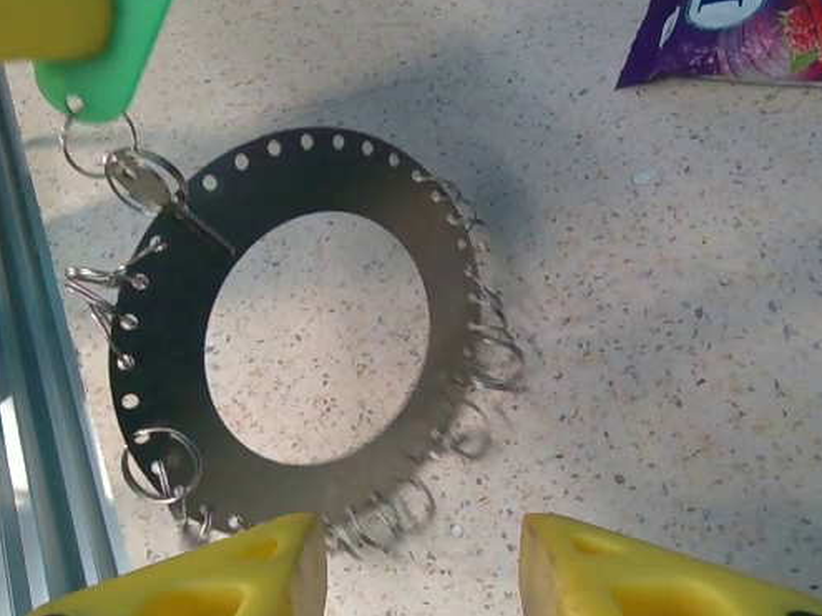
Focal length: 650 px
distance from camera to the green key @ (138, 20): 14.2 cm.
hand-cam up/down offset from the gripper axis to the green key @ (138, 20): Up by 6.6 cm.
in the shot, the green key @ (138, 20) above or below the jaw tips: Above.
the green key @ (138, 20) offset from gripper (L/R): Left by 6.2 cm.
